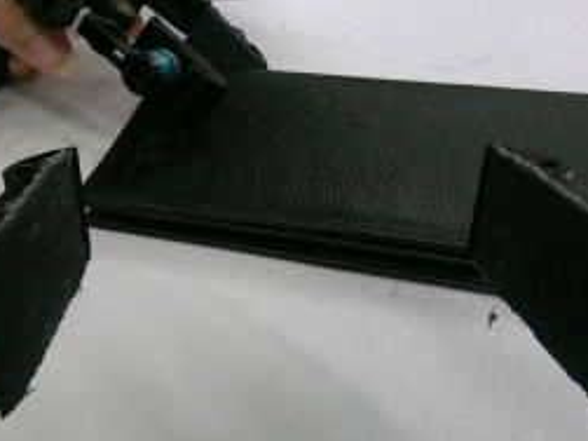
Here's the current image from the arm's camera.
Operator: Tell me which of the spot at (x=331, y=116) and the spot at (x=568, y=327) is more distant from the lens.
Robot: the spot at (x=331, y=116)
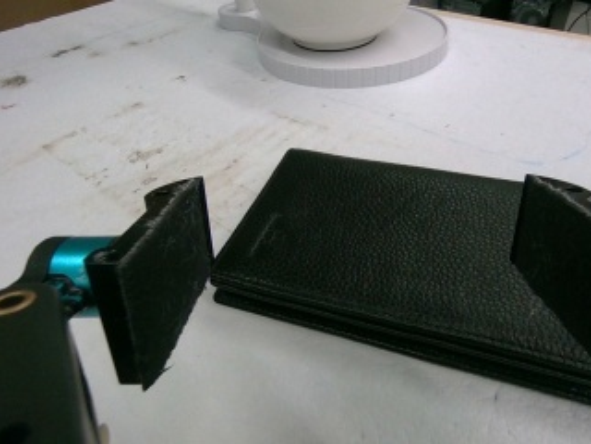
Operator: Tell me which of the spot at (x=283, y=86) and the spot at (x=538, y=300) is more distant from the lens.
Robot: the spot at (x=283, y=86)
